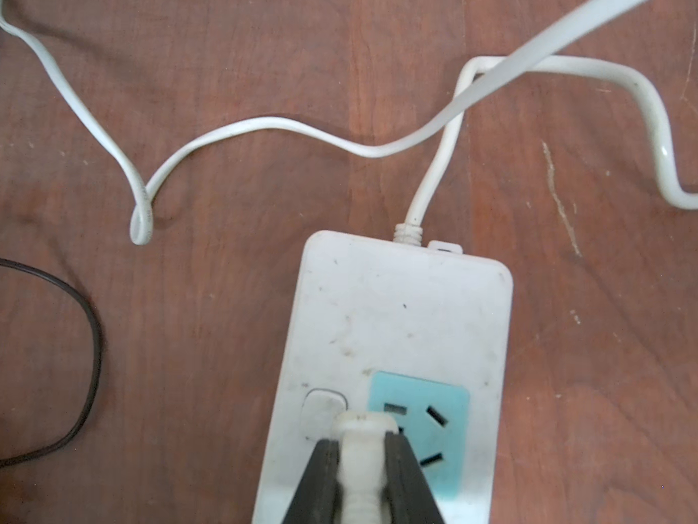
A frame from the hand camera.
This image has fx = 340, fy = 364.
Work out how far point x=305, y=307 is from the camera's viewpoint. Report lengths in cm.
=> 12.6
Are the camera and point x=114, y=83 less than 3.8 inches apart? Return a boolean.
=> false
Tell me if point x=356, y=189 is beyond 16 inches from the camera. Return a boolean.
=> false
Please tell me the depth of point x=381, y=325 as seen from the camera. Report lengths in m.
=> 0.122
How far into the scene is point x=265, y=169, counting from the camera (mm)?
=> 170
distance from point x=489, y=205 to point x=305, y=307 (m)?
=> 0.097
